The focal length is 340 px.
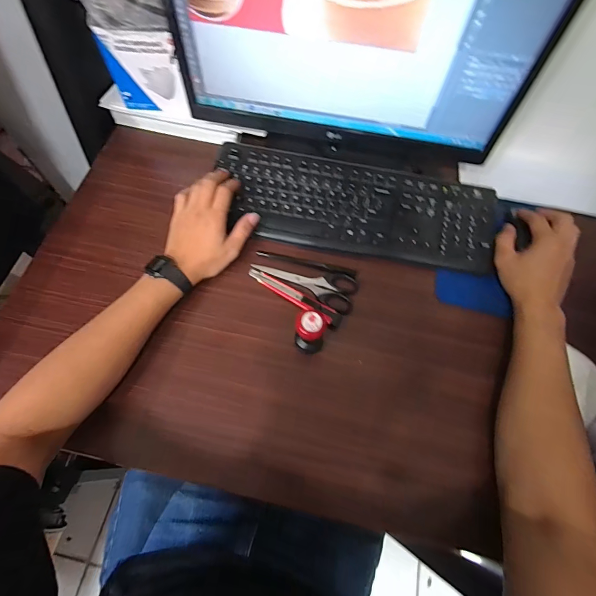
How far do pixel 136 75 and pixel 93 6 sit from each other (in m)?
0.088

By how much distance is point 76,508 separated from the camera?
40.97 inches

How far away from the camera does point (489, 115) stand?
1.425ft

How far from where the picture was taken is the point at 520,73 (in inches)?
15.32

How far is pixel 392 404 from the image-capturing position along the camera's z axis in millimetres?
433

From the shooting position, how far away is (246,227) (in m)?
0.488

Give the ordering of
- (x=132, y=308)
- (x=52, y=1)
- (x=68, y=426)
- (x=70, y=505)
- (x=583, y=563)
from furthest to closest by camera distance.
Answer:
(x=70, y=505)
(x=52, y=1)
(x=132, y=308)
(x=68, y=426)
(x=583, y=563)

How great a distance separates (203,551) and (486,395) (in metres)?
0.429

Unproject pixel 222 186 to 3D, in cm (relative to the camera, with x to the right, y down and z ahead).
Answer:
(-10.5, -15.4, 47.6)

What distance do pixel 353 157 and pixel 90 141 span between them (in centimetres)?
48.0

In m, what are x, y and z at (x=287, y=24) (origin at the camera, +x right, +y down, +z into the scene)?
(-0.012, -0.313, 0.395)

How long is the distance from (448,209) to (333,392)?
323 mm

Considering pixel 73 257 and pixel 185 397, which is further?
pixel 73 257

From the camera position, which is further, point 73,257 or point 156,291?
point 73,257

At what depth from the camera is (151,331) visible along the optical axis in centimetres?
44.4

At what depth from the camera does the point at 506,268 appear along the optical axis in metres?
0.472

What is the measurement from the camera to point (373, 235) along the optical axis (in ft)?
1.672

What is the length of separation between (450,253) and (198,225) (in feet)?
1.179

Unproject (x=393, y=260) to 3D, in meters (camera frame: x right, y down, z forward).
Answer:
(0.140, -0.055, 0.503)

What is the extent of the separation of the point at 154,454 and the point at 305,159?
18.64 inches

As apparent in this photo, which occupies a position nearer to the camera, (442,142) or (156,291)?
(156,291)

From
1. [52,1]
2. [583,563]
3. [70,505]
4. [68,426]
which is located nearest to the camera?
[583,563]

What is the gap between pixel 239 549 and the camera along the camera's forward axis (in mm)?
467
